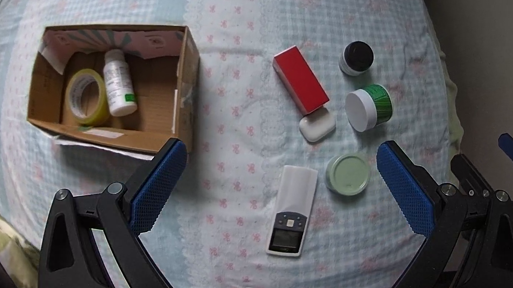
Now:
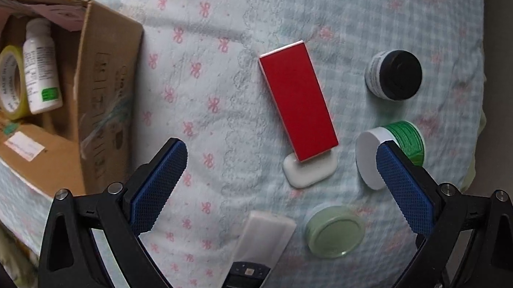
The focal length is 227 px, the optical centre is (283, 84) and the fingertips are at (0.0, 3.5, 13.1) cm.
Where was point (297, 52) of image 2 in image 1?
[294, 51]
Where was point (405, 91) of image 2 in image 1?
[364, 64]
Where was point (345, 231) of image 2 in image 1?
[354, 167]
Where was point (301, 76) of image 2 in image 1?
[298, 65]
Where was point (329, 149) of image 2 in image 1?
[326, 109]
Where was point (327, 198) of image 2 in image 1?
[336, 151]
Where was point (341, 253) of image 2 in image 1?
[358, 189]
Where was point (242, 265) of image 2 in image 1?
[284, 216]
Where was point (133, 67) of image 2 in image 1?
[196, 76]
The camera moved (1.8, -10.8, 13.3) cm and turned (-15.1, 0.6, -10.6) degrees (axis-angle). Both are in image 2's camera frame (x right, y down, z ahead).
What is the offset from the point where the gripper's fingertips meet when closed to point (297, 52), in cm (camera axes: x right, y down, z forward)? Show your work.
Match in image 1: (294, 51)
Lens distortion: small
Corrected for the turn = (294, 51) rotated by (15.1, -0.6, 10.6) degrees = (305, -11)
Disparity in y = -11 - 52 = -63 px
Pixels from centre = -11 - 84 = -95 px
Depth = (focal length · move down - pixels from centre · move ahead) / disparity = (227 · (-10.8) - (-95) · 13.3) / (-63) = (-2451.6 - (-1263.5)) / (-63) = -1188.1 / (-63) = 18.9 cm
Right of the camera = (x - centre x) · depth / focal length = (297 - 283) · 18.9 / 227 = 1.2 cm
Down from the camera = (y - centre y) · depth / focal length = (52 - 84) · 18.9 / 227 = -2.7 cm
From the fingertips = (right, down, depth) - fingertips = (1.2, -2.7, 18.9) - (0.0, 3.5, 13.1) = (1.2, -6.2, 5.8) cm
Is that point where the fingertips would close? no
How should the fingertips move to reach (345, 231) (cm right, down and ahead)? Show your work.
Match in image 1: (354, 167)
Lens distortion: too large to triangulate
Depth ≈ 20.7 cm
Right of the camera ≈ 6.9 cm
Down from the camera ≈ 16.5 cm
From the fingertips = (right, down, depth) - fingertips = (6.9, 16.5, 20.7) - (0.0, 3.5, 13.1) = (6.9, 13.0, 7.6) cm
Is that point where the fingertips would close? no
